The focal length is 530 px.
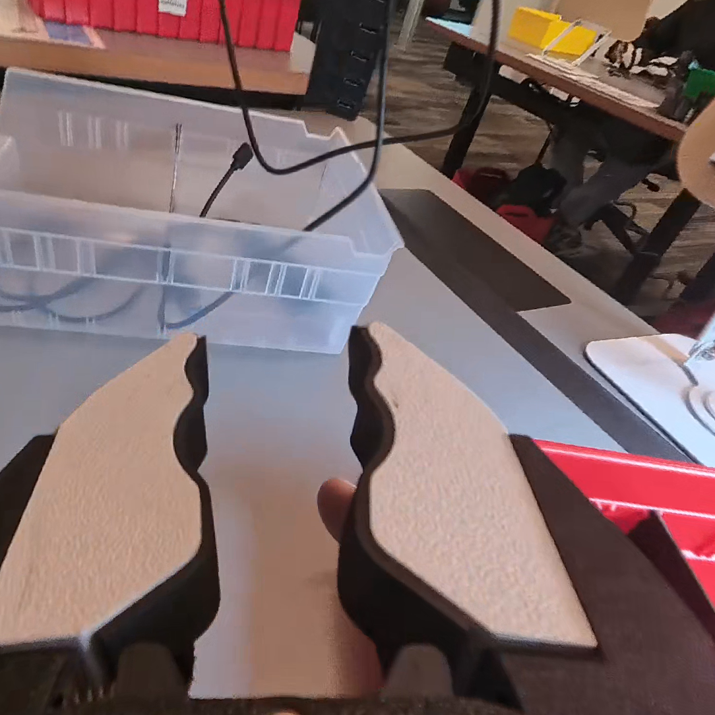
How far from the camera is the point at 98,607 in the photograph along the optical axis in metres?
0.060

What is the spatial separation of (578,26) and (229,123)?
2020 mm

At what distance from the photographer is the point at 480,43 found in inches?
79.26

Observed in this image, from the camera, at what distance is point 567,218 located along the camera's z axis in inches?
95.88

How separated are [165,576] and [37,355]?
309 mm

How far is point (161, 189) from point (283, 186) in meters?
0.115

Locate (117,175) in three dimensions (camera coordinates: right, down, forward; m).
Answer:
(-0.222, -0.165, 0.458)

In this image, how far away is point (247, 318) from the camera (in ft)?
1.178

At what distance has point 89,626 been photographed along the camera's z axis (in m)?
0.058

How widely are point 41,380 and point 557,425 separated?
14.22 inches

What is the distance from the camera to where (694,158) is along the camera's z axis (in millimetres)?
458

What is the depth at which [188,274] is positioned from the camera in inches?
12.58

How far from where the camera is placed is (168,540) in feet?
0.230

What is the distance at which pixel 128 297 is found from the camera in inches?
12.73

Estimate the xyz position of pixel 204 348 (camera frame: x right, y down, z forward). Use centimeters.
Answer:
(-4.1, -0.2, 13.4)

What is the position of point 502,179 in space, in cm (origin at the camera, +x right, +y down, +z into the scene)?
(58.0, -75.1, 239.1)
